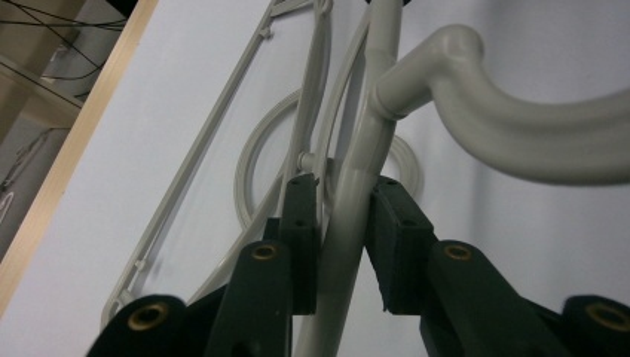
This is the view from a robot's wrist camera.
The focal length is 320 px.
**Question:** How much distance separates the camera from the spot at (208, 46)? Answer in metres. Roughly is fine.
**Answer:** about 0.34 m

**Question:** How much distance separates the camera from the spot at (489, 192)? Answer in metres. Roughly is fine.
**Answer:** about 0.18 m

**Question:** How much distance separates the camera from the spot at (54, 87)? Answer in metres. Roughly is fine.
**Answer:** about 1.32 m

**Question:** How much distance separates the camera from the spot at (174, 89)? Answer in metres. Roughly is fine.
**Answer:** about 0.33 m

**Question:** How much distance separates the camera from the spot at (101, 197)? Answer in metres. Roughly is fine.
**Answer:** about 0.31 m

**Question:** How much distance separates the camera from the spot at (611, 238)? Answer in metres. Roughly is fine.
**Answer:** about 0.15 m

